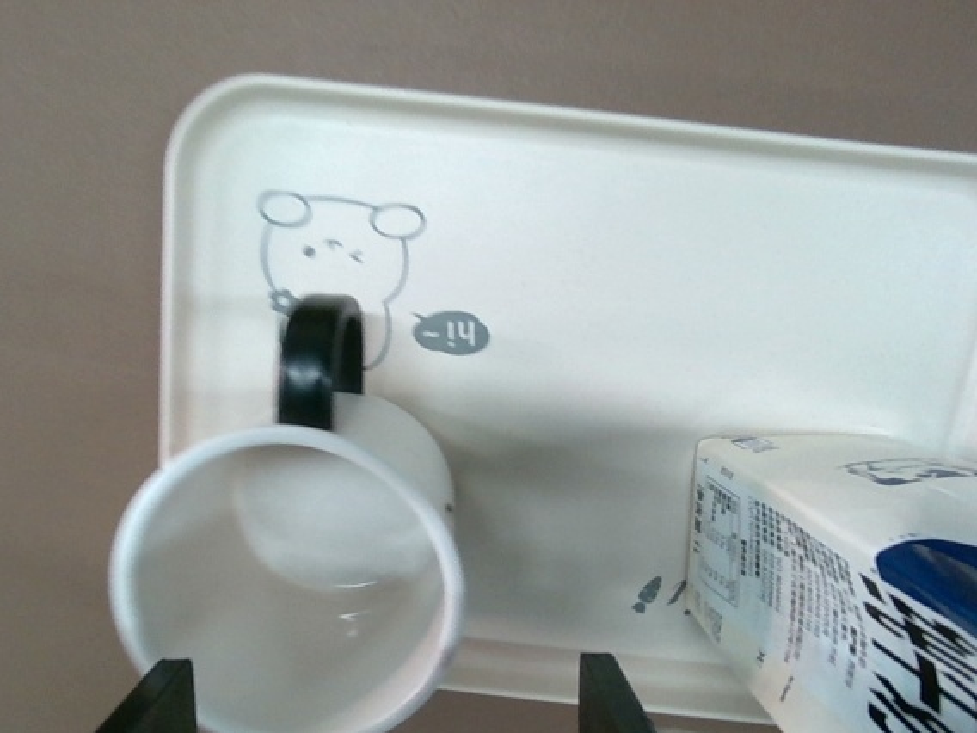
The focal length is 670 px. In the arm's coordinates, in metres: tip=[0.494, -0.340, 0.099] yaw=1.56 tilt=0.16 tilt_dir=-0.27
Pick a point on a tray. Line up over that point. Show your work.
Tray: pixel (596, 291)
Spot straight below the gripper: (415, 521)
Error right in the picture ≈ 0.067 m
Error up in the picture ≈ 0.086 m
Picture right, in the arm's axes = (cos(yaw), sin(yaw)) = (cos(1.56), sin(1.56)) = (0.011, 1.000)
Picture up, in the arm's axes = (-sin(yaw), cos(yaw)) = (-1.000, 0.011)
Move = error right * picture right + error up * picture up = 0.067 * (0.011, 1.000) + 0.086 * (-1.000, 0.011) = (-0.085, 0.068) m
Target = tip + move = (0.494, -0.340) + (-0.085, 0.068) = (0.409, -0.272) m
Distance to move = sqrt((-0.085)^2 + 0.068^2) = 0.109 m
Lined up already (within 0.02 m)? 0.109 >= 0.02, so no
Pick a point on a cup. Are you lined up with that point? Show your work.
Cup: pixel (286, 560)
Spot straight below the gripper: (415, 521)
Error right in the picture ≈ -0.049 m
Error up in the picture ≈ -0.013 m
Picture right, in the arm's axes = (cos(yaw), sin(yaw)) = (cos(1.56), sin(1.56)) = (0.011, 1.000)
Picture up, in the arm's axes = (-sin(yaw), cos(yaw)) = (-1.000, 0.011)
Move = error right * picture right + error up * picture up = -0.049 * (0.011, 1.000) + (-0.013) * (-1.000, 0.011) = (0.012, -0.049) m
Target = tip + move = (0.494, -0.340) + (0.012, -0.049) = (0.506, -0.389) m
Distance to move = sqrt(0.012^2 + (-0.049)^2) = 0.050 m
Lined up (within 0.02 m)? 0.050 >= 0.02, so no
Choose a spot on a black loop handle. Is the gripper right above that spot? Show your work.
Black loop handle: pixel (320, 343)
Spot straight below the gripper: (415, 521)
Error right in the picture ≈ -0.019 m
Error up in the picture ≈ 0.077 m
Picture right, in the arm's axes = (cos(yaw), sin(yaw)) = (cos(1.56), sin(1.56)) = (0.011, 1.000)
Picture up, in the arm's axes = (-sin(yaw), cos(yaw)) = (-1.000, 0.011)
Move = error right * picture right + error up * picture up = -0.019 * (0.011, 1.000) + 0.077 * (-1.000, 0.011) = (-0.077, -0.018) m
Target = tip + move = (0.494, -0.340) + (-0.077, -0.018) = (0.417, -0.358) m
Distance to move = sqrt((-0.077)^2 + (-0.018)^2) = 0.079 m
Lined up (within 0.02 m)? 0.079 >= 0.02, so no
